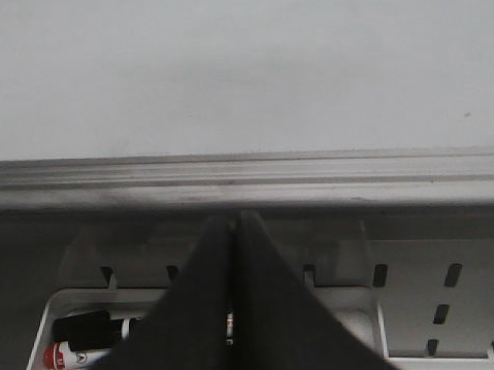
Is the black-capped marker at (83, 334) left or right of the robot hand?
[a] right
[b] left
-> b
Q: lateral offset of the marker tray at (212, 312) from the end effector's fingertips. Measure in millimetres.
-> Left 5mm
Along the gripper's pointing direction, how far is the fingertip plane from the black-capped marker at (83, 334)?
[a] 137mm
[b] 238mm
[c] 415mm
[d] 722mm
-> a
Looking at the wrist camera feed, what's the up/down separation between the black-capped marker at (83, 334) and the gripper's pointing line?
[a] down 154mm
[b] up 154mm
-> a
